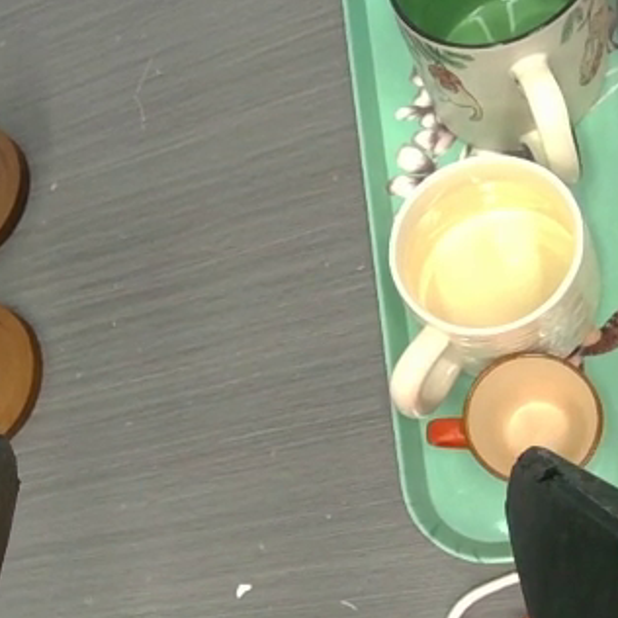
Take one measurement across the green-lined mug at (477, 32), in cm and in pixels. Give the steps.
Actual size ≈ 10.7 cm
Opposite edges: (401, 32), (609, 32)
Size in pixels = 609 - 401 = 208 px
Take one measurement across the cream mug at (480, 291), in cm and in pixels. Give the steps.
Actual size ≈ 9.6 cm
Opposite edges: (430, 177), (508, 355)
Size in pixels = √((508 - 430)² + (355 - 177)²) = 194 px
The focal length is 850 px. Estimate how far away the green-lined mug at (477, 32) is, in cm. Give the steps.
Depth = focal length × actual size / size in pixels = 850 × 10.7 / 208 = 43.7 cm
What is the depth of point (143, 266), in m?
0.574
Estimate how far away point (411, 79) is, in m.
0.527
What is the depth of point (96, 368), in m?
0.570
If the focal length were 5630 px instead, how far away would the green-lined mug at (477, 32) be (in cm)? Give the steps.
Depth = focal length × actual size / size in pixels = 5630 × 10.7 / 208 = 289.6 cm
